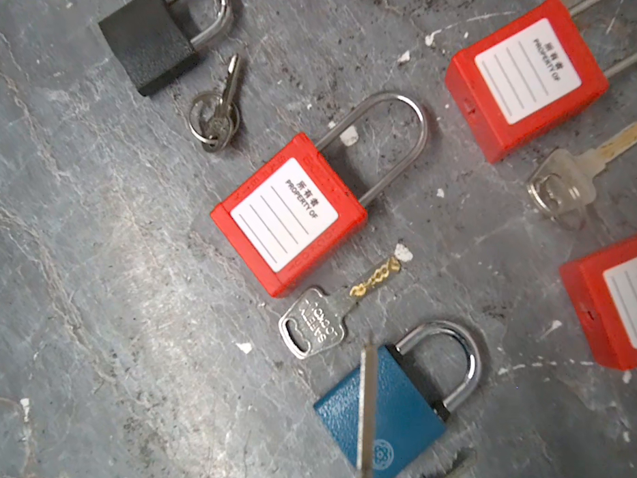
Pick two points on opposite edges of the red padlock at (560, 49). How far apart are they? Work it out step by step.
Actual size ≈ 3.9 cm
Opposite edges: (536, 8), (591, 102)
Apparent size = √((591 − 536)² + (102 − 8)²) = 109 px
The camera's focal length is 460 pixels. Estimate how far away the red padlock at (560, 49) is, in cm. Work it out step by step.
Distance = focal length × actual size ÷ apparent size = 460 × 3.9 ÷ 109 = 16.5 cm
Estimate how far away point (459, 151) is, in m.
0.188
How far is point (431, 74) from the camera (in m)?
0.191
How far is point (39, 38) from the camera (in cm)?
19.8
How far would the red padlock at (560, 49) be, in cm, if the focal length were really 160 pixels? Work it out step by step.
Distance = focal length × actual size ÷ apparent size = 160 × 3.9 ÷ 109 = 5.7 cm
